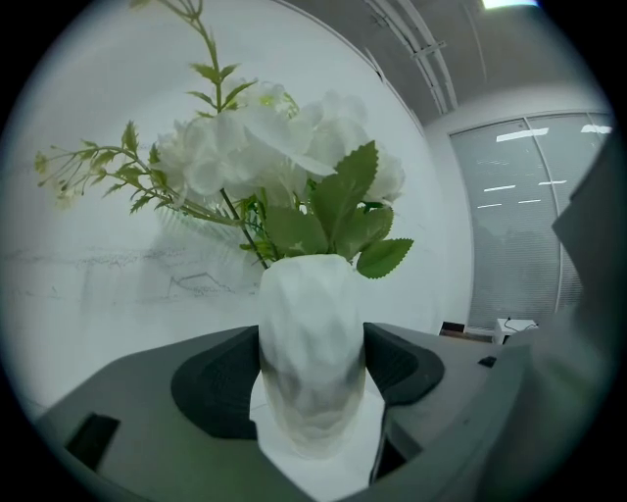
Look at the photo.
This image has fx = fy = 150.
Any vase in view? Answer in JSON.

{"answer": true}

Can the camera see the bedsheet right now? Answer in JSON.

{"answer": false}

